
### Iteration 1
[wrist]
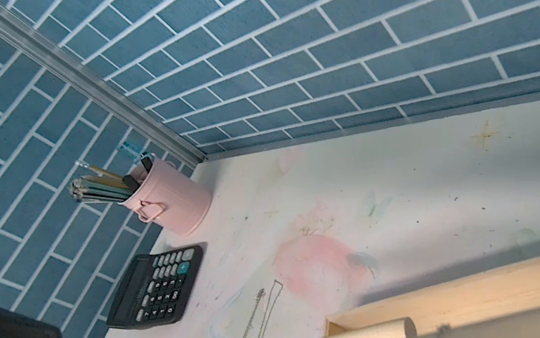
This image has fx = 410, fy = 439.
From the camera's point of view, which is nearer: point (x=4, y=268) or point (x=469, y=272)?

point (x=469, y=272)

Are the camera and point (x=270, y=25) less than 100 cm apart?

yes

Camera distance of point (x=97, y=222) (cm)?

88

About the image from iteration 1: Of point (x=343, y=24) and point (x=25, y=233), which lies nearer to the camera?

point (x=343, y=24)


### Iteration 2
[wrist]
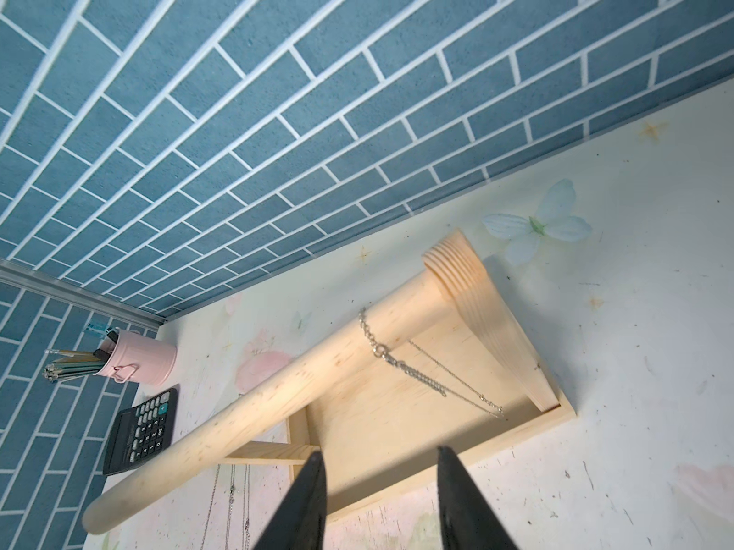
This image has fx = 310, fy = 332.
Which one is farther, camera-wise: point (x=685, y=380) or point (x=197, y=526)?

point (x=197, y=526)

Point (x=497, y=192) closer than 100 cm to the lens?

yes

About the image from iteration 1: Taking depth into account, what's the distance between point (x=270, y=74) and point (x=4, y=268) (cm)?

54

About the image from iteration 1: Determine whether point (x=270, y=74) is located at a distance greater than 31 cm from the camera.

yes

